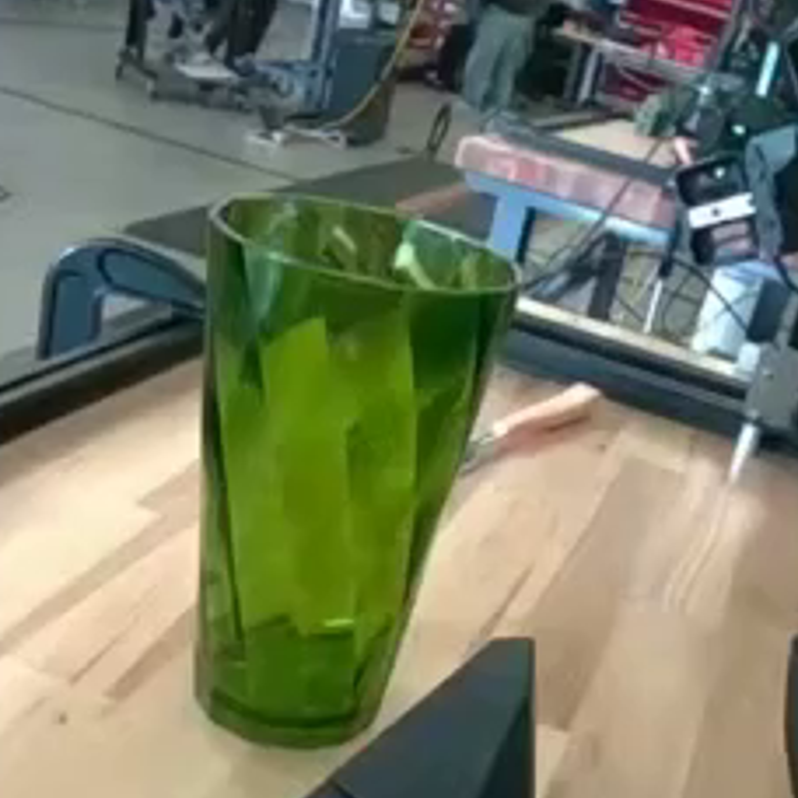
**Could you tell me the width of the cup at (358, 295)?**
approx. 73 mm

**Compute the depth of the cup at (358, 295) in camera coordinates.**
approx. 293 mm

